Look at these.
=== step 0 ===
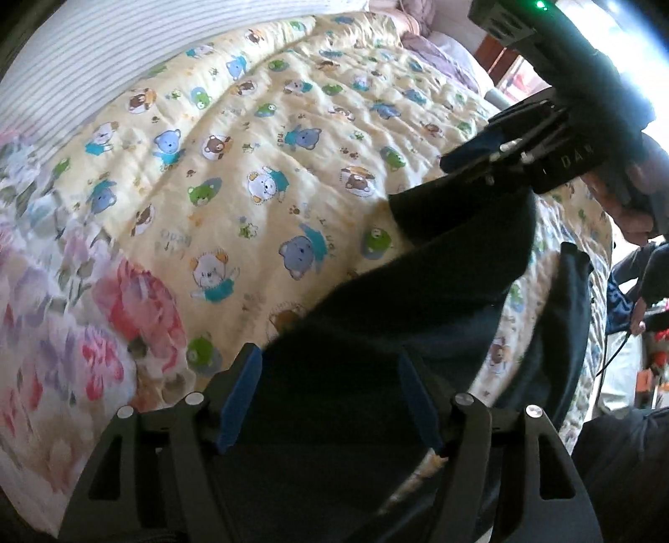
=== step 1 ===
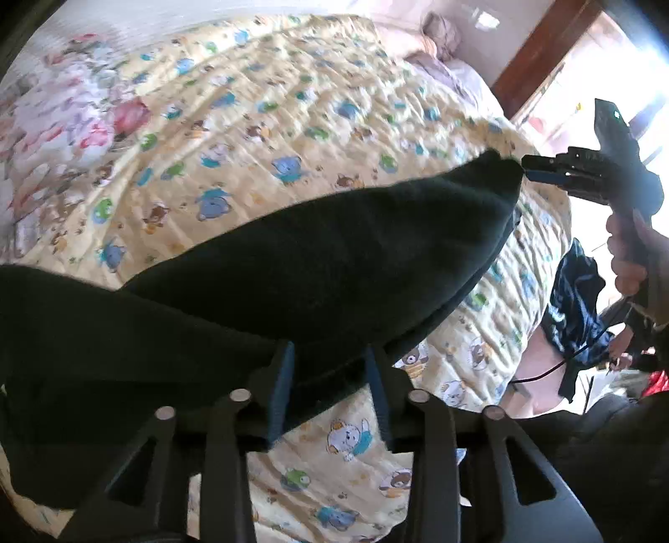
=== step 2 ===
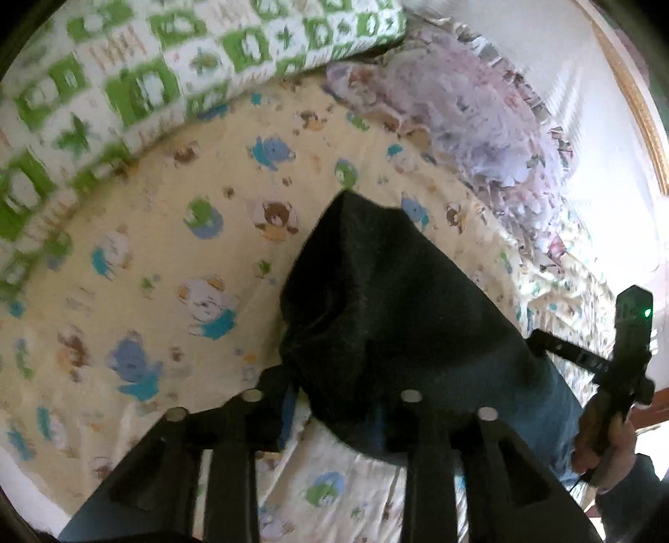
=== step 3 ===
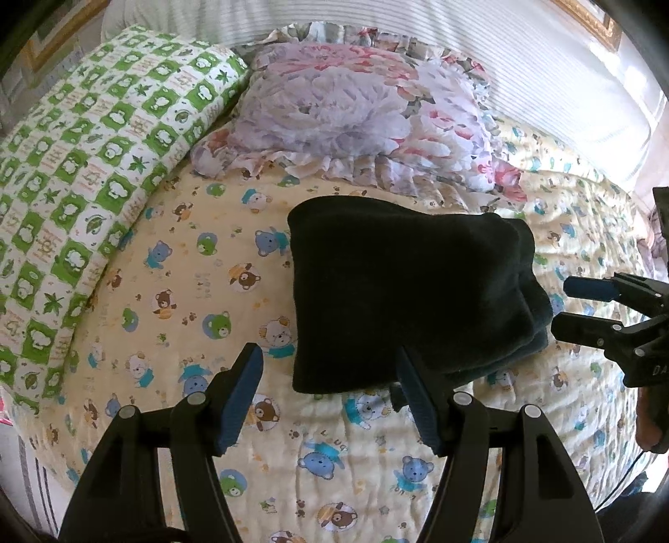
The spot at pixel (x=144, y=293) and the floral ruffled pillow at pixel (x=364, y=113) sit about 317 mm from each other.
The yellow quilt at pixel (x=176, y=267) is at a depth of 226 mm.
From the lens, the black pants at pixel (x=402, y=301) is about 152 mm away.
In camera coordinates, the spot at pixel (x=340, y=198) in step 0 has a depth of 185 mm.
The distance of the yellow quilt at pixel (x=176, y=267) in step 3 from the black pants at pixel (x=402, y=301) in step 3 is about 213 mm.
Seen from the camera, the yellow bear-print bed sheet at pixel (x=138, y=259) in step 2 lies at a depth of 117 mm.
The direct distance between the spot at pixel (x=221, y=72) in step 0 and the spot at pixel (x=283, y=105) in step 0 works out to 89 mm.
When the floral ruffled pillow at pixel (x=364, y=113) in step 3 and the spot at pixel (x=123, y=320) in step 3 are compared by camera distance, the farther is the floral ruffled pillow at pixel (x=364, y=113) in step 3.
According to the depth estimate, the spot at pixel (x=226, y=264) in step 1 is 148 mm from the camera.
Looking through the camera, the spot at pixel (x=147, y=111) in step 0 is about 149 mm away.
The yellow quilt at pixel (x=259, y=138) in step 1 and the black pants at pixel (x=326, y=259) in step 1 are 163 mm apart.
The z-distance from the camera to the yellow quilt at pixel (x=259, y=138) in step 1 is 227 mm.
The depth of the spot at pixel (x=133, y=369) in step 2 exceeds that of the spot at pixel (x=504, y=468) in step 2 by 58 mm.
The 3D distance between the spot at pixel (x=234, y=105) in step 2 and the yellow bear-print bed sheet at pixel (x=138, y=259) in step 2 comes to 158 mm.
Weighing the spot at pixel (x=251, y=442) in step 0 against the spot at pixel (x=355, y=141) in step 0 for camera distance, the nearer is the spot at pixel (x=251, y=442) in step 0.
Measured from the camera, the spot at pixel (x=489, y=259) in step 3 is 161 mm away.
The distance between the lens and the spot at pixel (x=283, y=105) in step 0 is 208 mm.
